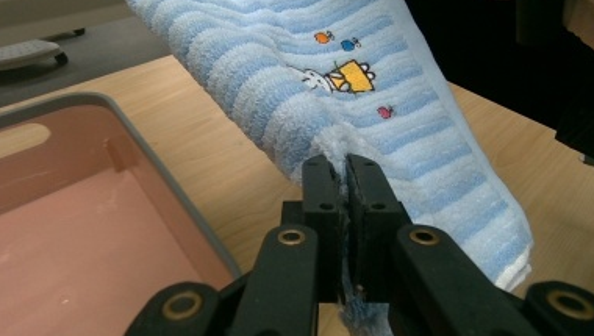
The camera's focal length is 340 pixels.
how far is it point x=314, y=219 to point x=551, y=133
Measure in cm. 45.5 centimeters
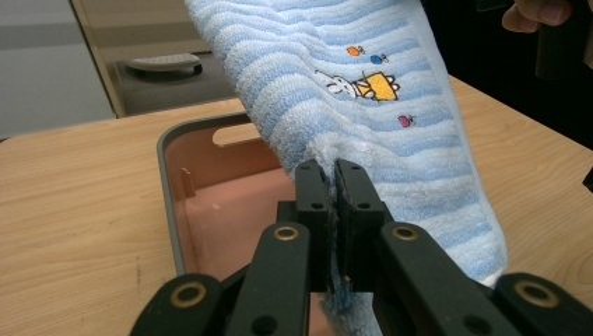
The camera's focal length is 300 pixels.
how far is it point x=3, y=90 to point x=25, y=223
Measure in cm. 114.0 centimeters
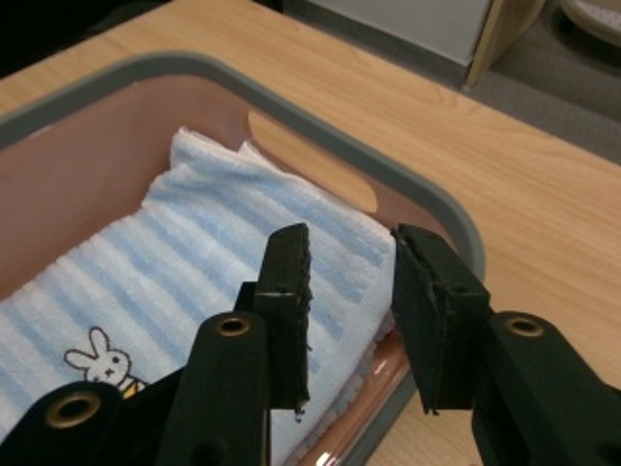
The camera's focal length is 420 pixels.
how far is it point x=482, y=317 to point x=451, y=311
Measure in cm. 0.6 centimeters
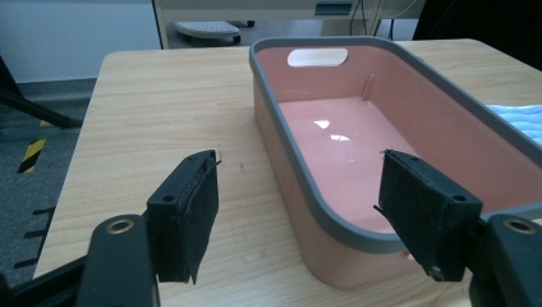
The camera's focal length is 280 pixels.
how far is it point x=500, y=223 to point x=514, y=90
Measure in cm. 56.9 centimeters
